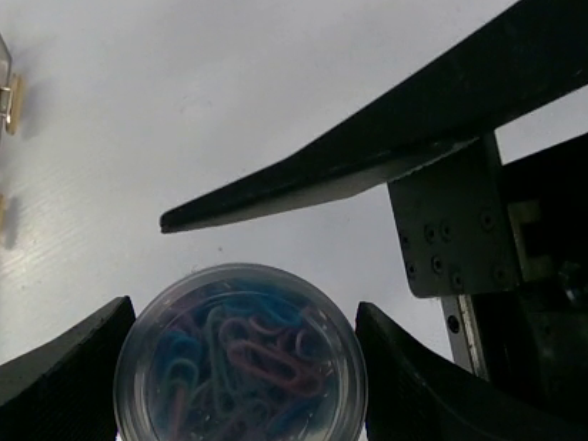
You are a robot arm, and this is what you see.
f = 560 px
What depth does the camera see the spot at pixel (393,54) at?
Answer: Maybe 48.2 centimetres.
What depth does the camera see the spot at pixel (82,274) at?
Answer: Maybe 39.8 centimetres.
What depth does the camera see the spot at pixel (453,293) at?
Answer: Maybe 16.9 centimetres.
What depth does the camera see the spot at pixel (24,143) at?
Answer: Maybe 38.8 centimetres.
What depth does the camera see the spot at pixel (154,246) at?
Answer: Maybe 41.5 centimetres.
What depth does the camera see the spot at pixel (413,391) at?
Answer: Maybe 9.2 centimetres.
